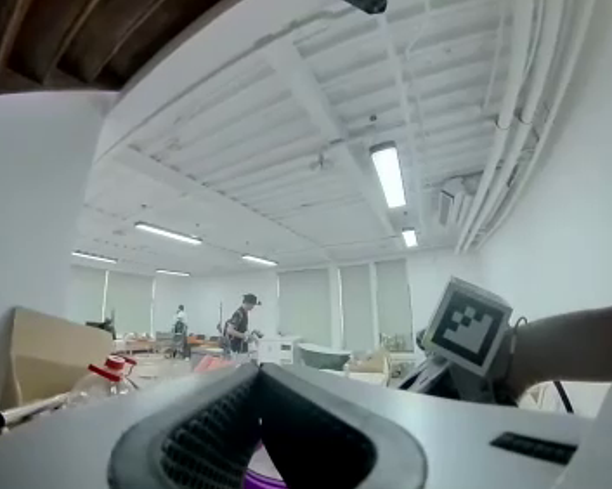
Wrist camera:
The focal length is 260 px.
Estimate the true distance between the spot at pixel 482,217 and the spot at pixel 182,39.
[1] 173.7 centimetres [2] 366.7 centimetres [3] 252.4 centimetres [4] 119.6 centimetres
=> [2]
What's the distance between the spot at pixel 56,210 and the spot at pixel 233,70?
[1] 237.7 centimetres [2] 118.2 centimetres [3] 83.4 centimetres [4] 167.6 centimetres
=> [2]
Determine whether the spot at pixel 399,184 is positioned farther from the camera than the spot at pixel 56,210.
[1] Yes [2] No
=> [1]
